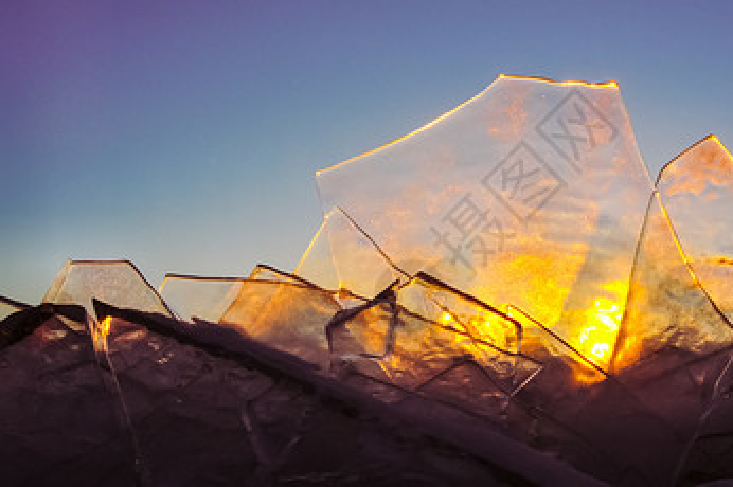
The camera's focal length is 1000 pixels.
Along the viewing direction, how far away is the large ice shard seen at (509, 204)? Roughly 122.9 centimeters.
